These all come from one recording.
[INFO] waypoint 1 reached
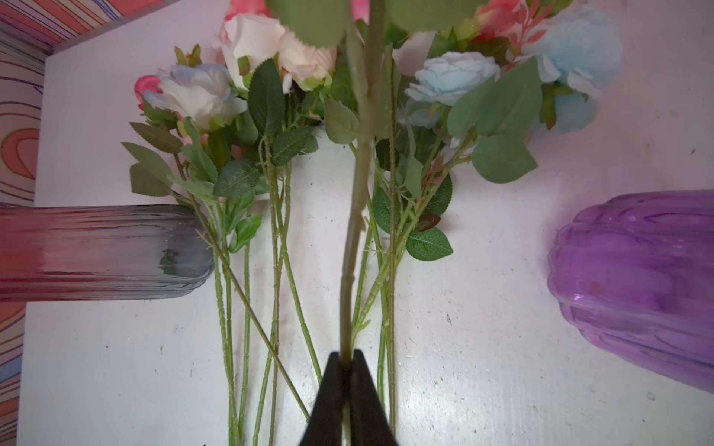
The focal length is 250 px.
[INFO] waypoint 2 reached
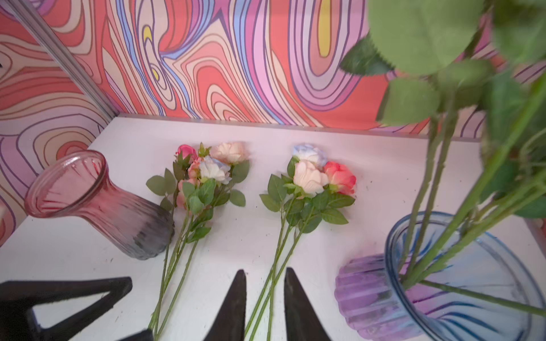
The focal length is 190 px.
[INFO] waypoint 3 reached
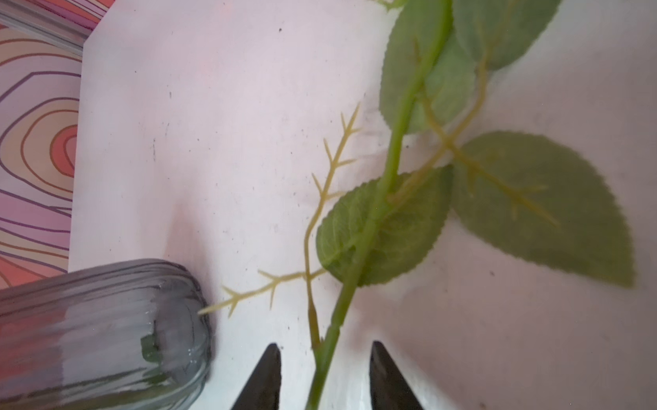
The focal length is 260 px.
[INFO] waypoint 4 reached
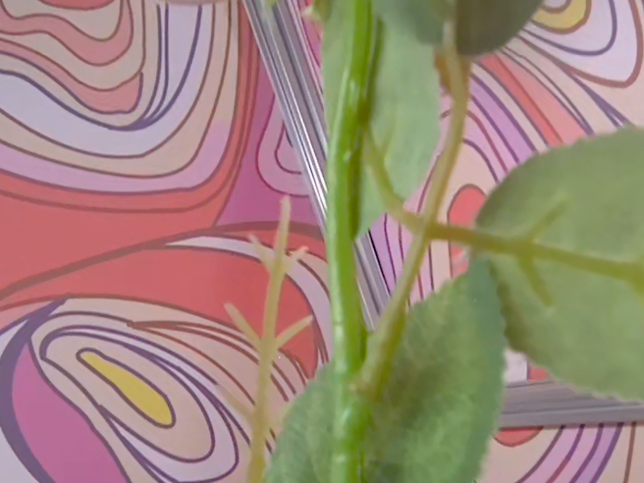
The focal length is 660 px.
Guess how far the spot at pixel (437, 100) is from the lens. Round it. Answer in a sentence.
The spot at pixel (437, 100) sits about 9 centimetres away.
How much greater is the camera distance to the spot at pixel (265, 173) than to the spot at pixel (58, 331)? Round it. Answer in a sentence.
Depth difference is 13 centimetres.
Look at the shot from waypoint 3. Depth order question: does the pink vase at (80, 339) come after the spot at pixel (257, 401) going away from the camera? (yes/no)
yes
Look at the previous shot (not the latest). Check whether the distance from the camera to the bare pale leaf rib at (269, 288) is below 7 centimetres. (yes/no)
no
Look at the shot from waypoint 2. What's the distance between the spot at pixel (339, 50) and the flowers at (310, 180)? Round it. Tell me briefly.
approx 28 centimetres
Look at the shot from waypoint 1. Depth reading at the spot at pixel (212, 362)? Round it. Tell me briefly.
Approximately 30 centimetres.
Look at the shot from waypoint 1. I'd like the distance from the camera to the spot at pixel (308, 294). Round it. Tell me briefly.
Roughly 27 centimetres.
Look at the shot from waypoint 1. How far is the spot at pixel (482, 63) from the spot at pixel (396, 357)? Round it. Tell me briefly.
Straight line: 24 centimetres.
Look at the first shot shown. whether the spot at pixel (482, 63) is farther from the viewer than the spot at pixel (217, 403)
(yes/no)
no
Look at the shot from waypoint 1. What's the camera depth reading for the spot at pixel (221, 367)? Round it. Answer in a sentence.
The camera is 30 centimetres from the spot at pixel (221, 367).
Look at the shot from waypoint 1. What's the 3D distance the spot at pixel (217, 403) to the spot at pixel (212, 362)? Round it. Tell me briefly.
Roughly 4 centimetres in a straight line.
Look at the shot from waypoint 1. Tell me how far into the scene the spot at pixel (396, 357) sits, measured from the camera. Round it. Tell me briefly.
Maybe 24 centimetres.
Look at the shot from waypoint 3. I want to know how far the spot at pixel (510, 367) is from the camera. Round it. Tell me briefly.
Around 8 centimetres.
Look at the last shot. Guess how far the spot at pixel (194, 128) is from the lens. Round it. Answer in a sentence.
I'd estimate 69 centimetres.
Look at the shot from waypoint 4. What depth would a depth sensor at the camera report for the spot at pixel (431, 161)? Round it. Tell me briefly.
Somewhere near 9 centimetres.
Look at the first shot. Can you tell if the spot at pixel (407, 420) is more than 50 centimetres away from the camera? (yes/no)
no
